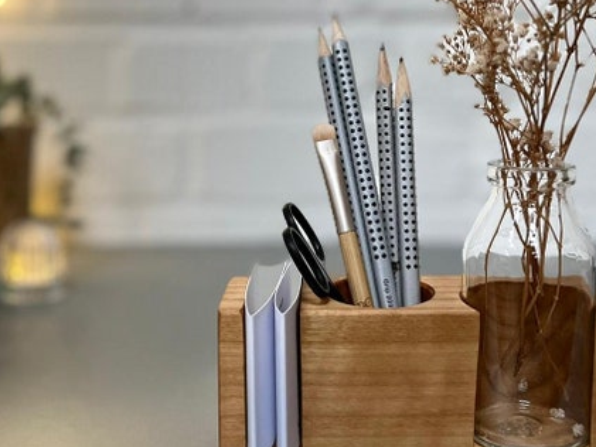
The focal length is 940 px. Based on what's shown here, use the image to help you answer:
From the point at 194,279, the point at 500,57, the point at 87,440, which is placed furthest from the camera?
the point at 194,279

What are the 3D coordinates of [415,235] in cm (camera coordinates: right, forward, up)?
(7, 56, -1)

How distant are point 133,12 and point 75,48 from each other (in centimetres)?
8

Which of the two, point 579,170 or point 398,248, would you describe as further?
point 579,170

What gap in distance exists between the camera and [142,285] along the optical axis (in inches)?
39.1

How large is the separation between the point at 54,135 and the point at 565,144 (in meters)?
0.74

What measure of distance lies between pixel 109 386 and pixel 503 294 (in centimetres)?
32

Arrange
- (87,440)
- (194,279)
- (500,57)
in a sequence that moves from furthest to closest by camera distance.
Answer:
(194,279) → (87,440) → (500,57)

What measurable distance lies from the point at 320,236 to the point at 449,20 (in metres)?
0.31

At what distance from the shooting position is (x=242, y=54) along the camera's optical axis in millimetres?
1101

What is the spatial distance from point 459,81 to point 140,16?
1.27ft

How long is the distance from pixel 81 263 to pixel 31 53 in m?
0.26

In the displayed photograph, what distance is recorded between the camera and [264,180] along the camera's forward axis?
1.14m

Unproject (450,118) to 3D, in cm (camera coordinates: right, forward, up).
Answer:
(18, 113, 13)

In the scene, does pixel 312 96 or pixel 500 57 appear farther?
pixel 312 96

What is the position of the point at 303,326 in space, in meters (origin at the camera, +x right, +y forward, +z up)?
(0.00, 0.53, -0.06)

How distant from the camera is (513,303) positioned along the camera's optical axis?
540mm

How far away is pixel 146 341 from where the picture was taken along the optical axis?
0.82m

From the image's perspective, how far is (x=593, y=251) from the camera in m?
0.55

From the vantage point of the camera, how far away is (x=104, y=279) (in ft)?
3.35

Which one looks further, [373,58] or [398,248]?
[373,58]

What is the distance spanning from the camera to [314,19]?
43.2 inches

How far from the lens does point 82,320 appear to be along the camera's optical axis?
88cm
